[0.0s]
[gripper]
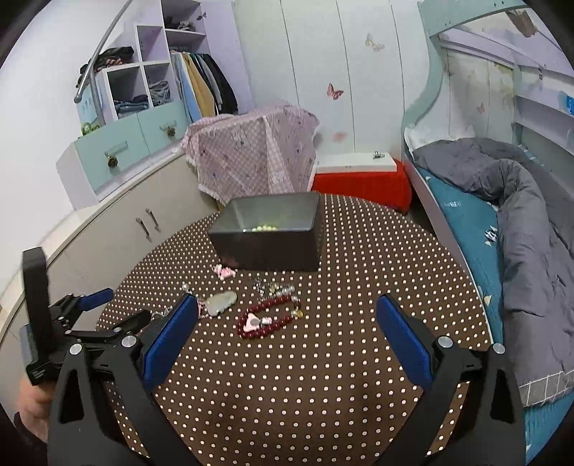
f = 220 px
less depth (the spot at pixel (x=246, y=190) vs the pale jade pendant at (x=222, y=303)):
the pale jade pendant at (x=222, y=303)
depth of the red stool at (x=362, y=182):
1.359 m
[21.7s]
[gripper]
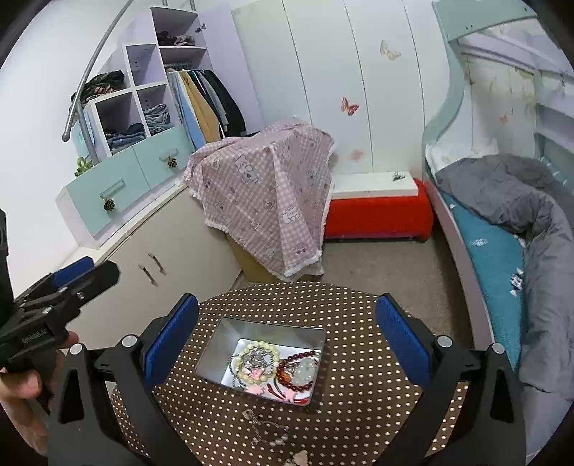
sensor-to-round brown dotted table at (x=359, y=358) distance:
0.246 m
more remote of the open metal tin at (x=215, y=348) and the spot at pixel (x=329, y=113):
the spot at pixel (x=329, y=113)
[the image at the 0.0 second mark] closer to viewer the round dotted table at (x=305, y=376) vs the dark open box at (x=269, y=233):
the round dotted table
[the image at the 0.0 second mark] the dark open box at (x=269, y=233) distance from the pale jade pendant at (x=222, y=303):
0.105 m
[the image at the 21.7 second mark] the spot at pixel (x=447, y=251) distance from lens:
1.163 m
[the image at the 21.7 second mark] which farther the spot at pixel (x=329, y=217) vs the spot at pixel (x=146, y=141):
the spot at pixel (x=329, y=217)
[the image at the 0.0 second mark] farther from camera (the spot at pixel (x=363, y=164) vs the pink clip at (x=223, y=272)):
the spot at pixel (x=363, y=164)
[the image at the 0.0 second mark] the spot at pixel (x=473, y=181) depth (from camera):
0.770 m
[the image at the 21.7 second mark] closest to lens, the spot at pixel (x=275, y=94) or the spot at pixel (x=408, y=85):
the spot at pixel (x=408, y=85)
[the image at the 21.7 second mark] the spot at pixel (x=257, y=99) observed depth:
1.341 m
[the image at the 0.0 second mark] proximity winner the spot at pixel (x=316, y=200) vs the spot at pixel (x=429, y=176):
the spot at pixel (x=316, y=200)
